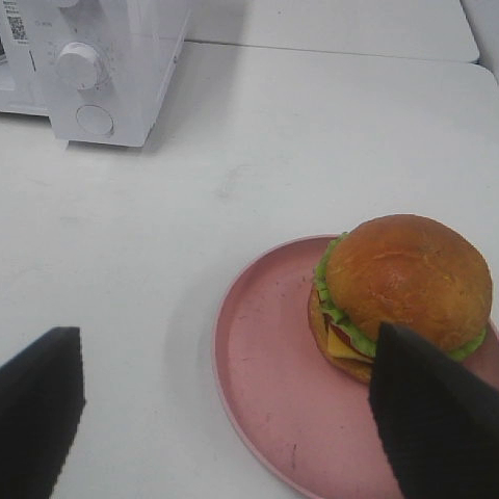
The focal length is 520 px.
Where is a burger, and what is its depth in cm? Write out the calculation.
Position in the image: (403, 286)
Edges: (308, 315), (489, 273)
Size in the image = sqrt((489 - 308)^2 + (315 - 273)^2) = 186 px
Actual size ≈ 12.3 cm
Depth = focal length * actual size / size in the image = 520 * 12.3 / 186 = 34.4 cm
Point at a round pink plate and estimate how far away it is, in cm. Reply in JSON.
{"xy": [268, 355], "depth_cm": 38.8}
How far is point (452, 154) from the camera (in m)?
0.560
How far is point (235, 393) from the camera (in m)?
0.369
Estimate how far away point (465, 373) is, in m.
0.094
